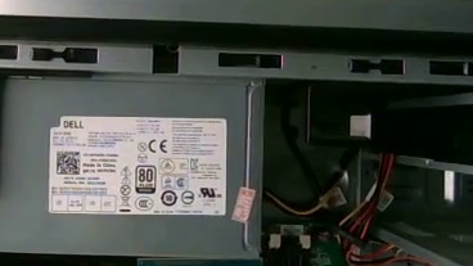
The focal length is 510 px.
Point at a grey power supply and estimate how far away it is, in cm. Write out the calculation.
Position in the image: (125, 166)
Endpoints: (0, 162), (260, 170)
Apparent size = sqrt((260 - 0)**2 + (170 - 162)**2) = 260 px
Physical size ~ 11.4 cm
Depth = focal length * physical size / apparent size = 510 * 11.4 / 260 = 22.4 cm
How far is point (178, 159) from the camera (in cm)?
22.3
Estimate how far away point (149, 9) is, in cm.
38.8
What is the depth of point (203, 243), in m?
0.22
